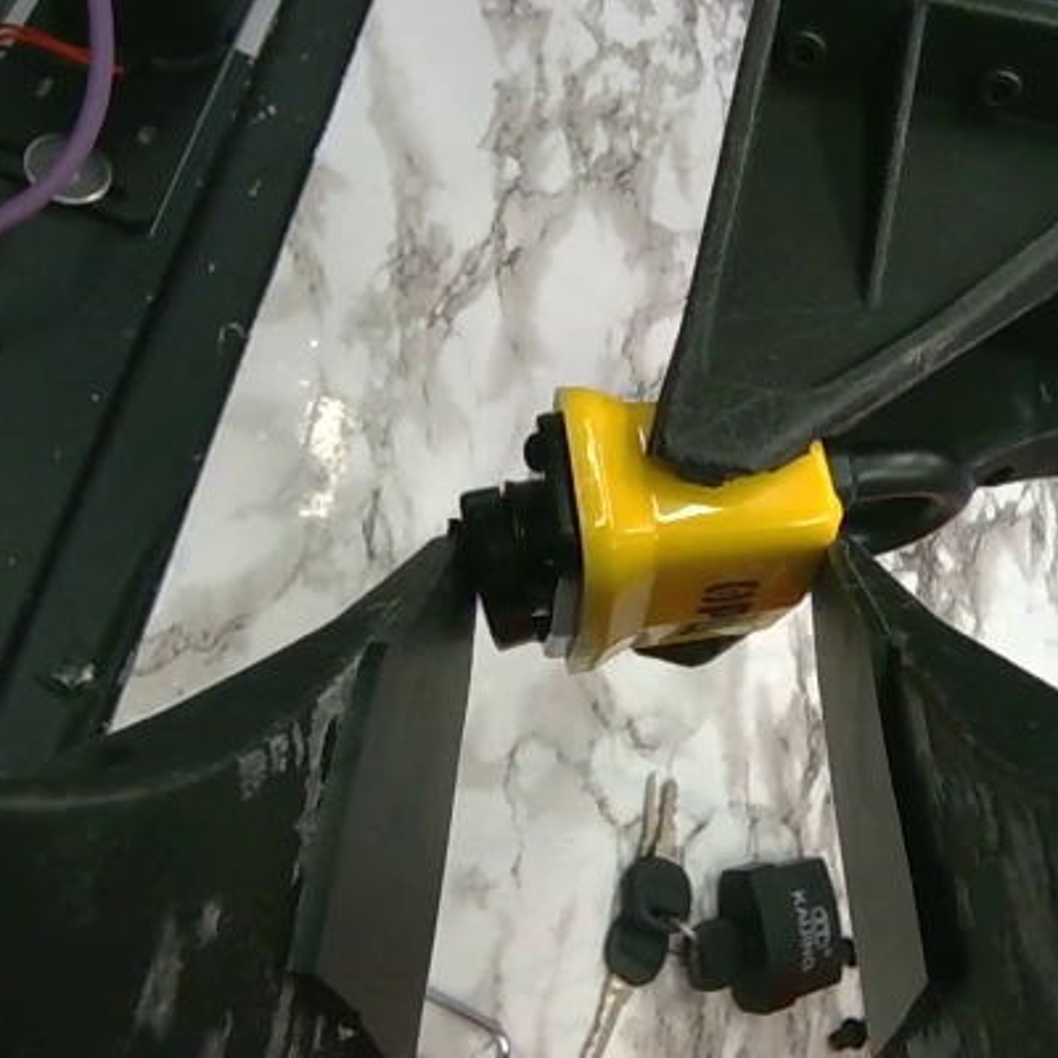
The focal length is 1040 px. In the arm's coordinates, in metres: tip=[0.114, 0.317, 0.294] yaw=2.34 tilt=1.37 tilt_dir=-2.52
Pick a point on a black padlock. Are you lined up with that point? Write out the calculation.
Black padlock: pixel (781, 905)
Spot straight below the gripper: (644, 566)
Offset right in the image ~ 0.231 m
Offset up in the image ~ -0.039 m
Image right, in the arm's axes = (cos(yaw), sin(yaw)) = (cos(2.34), sin(2.34)) = (-0.696, 0.718)
Image up, in the arm's axes = (-sin(yaw), cos(yaw)) = (-0.718, -0.696)
Move = offset right * image right + offset up * image up = 0.231 * (-0.696, 0.718) + (-0.039) * (-0.718, -0.696) = (-0.133, 0.193) m
Target = tip + move = (0.114, 0.317) + (-0.133, 0.193) = (-0.019, 0.510) m
Length of the move = sqrt((-0.133)**2 + 0.193**2) = 0.234 m
Lined up (within 0.02 m)? 0.234 >= 0.02, so no
